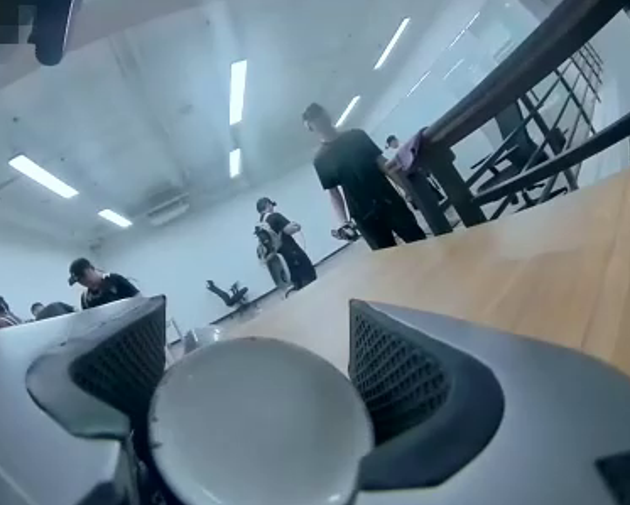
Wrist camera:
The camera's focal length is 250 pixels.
What depth does the camera see the spot at (x=215, y=53) at?
7.5 feet

Which is the closer of the two, the spot at (x=321, y=68) or the spot at (x=488, y=103)?
The spot at (x=488, y=103)

How far is the spot at (x=107, y=159) from me, looking through this camera?
9.3 feet

Find how much deeper the spot at (x=88, y=162) is than the spot at (x=117, y=117) in this image.
1.2 feet

Can you tell how far the spot at (x=460, y=9) is from the camera?
9.2 feet

